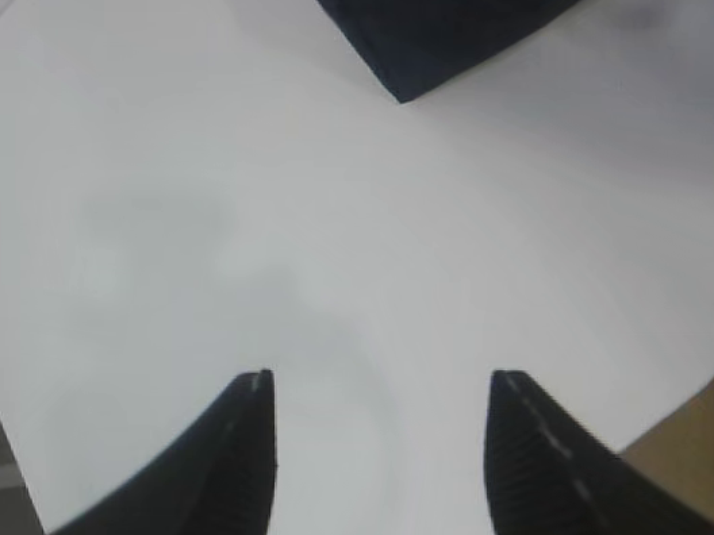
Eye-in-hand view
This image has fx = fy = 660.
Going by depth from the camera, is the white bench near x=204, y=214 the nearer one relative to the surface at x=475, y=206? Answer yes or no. No.
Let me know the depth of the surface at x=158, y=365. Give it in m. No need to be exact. About 0.42 m.
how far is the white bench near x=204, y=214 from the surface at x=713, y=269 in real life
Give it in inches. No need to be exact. About 11 in.
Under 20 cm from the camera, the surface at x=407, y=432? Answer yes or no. No.
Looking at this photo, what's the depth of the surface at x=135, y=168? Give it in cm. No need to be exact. About 46 cm.
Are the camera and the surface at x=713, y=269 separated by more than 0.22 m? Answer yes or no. Yes.
